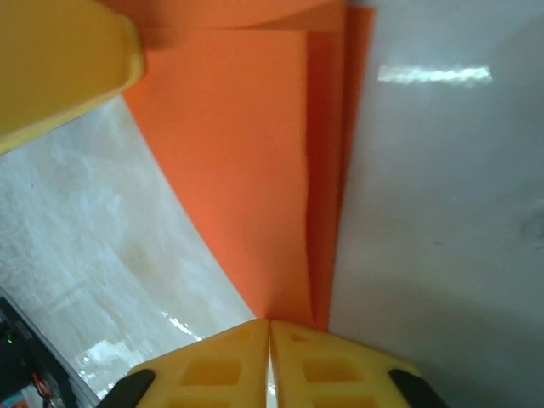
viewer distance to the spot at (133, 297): 14.7 cm.
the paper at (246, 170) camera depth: 7.5 cm.
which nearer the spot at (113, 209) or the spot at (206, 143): The spot at (206, 143).
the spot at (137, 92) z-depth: 9.0 cm.
